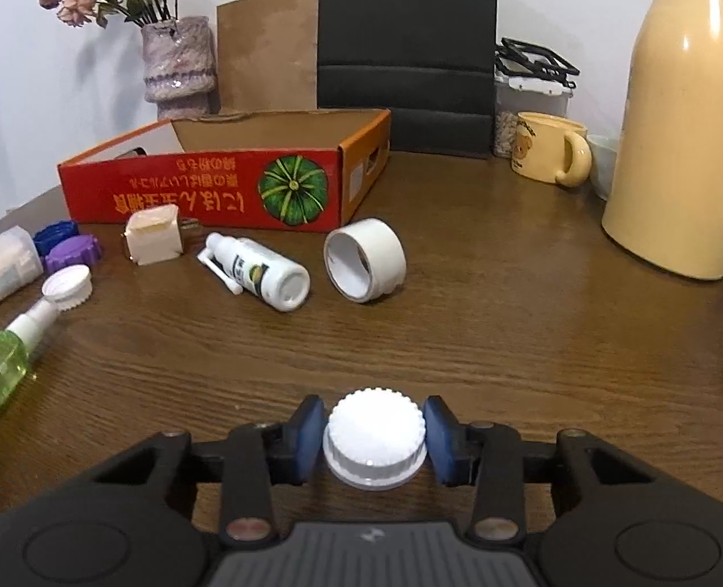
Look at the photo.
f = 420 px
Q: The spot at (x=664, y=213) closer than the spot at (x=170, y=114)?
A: yes
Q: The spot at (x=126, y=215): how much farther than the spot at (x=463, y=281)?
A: That's about 4 inches.
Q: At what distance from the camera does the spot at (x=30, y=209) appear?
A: Approximately 19 inches.
